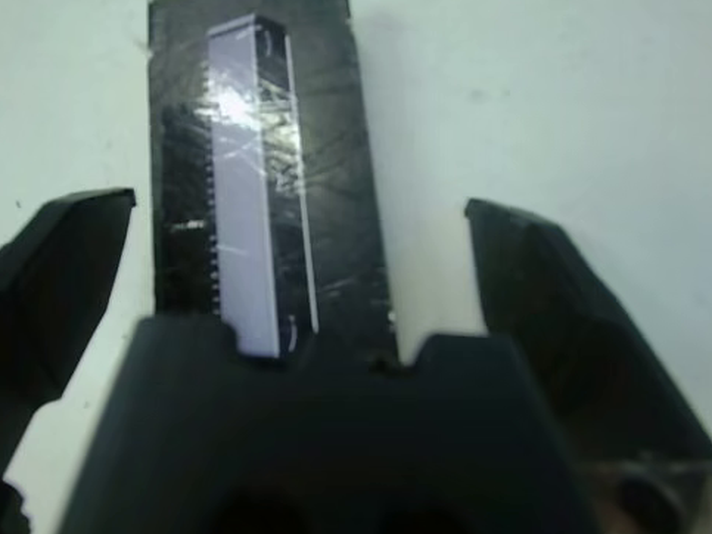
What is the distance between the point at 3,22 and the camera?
0.538ft

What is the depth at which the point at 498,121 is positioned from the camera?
0.497 ft

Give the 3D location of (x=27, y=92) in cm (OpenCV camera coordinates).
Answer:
(-13.4, -7.2, 15.9)

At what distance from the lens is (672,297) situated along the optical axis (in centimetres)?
14.2

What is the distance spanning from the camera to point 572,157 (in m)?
0.15

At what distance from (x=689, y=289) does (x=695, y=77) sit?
0.229ft

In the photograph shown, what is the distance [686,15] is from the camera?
0.504ft

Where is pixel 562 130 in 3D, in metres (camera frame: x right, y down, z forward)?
(0.067, -0.045, 0.150)

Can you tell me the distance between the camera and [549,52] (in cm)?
15.4

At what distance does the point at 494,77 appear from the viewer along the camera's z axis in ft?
0.50

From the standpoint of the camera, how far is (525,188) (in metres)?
0.15

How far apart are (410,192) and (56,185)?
13.4 centimetres

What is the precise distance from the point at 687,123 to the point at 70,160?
0.22 metres

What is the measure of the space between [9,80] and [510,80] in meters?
0.20

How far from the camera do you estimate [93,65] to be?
16.0cm

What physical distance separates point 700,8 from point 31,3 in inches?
10.10

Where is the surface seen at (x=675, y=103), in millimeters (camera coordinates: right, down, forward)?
(103, -53, 150)

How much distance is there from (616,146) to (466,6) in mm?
70
